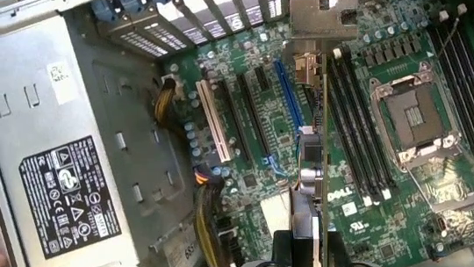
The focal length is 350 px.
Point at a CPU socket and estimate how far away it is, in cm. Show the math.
Position in the image: (416, 134)
Edges: (402, 78), (428, 160)
Size in pixels = √((428 − 402)² + (160 − 78)²) = 86 px
Actual size ≈ 8.7 cm
Distance from the camera = focal length × actual size ÷ size in pixels = 350 × 8.7 ÷ 86 = 35.4 cm
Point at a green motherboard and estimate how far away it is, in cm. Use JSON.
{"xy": [389, 232], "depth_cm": 34.8}
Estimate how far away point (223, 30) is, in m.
0.345
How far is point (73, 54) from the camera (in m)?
0.218
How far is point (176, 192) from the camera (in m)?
0.308
